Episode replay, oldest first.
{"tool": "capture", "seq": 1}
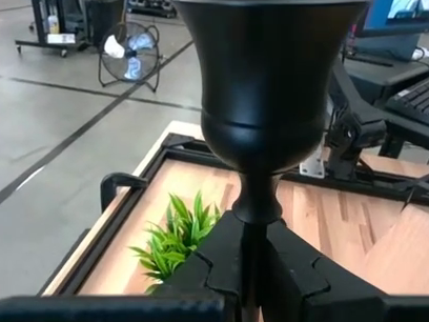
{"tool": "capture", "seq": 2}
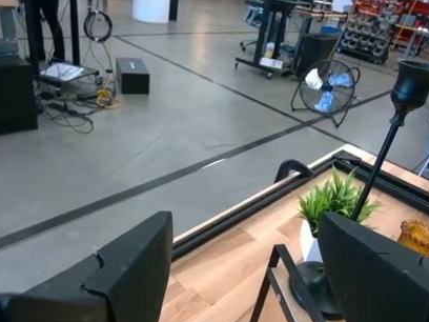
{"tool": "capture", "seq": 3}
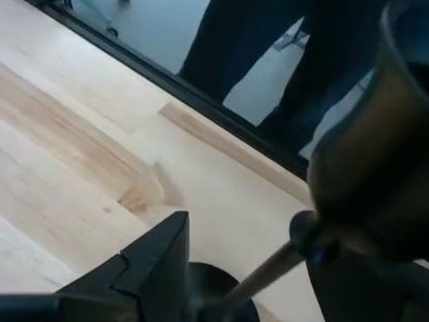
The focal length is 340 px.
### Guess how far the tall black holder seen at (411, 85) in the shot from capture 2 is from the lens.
0.25 m

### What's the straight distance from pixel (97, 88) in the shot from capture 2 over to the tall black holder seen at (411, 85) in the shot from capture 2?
3.59 m

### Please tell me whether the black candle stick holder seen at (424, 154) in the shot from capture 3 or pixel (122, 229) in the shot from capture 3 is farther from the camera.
pixel (122, 229) in the shot from capture 3

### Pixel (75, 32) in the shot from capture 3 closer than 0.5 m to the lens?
yes

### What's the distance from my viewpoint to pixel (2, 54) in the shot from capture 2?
2.46 m

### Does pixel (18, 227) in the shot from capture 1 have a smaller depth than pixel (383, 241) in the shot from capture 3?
no

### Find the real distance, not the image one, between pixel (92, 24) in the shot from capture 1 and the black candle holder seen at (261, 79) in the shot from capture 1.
4.73 m

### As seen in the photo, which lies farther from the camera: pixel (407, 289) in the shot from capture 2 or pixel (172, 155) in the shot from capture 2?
pixel (172, 155) in the shot from capture 2

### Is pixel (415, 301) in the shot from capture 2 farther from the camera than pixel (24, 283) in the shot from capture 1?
no

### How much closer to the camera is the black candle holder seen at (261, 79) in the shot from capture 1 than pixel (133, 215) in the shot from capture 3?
0.14 m

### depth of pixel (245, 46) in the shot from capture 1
0.07 m

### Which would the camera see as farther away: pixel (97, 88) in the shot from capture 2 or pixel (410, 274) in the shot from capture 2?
pixel (97, 88) in the shot from capture 2

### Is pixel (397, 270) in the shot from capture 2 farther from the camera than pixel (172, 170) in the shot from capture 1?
no

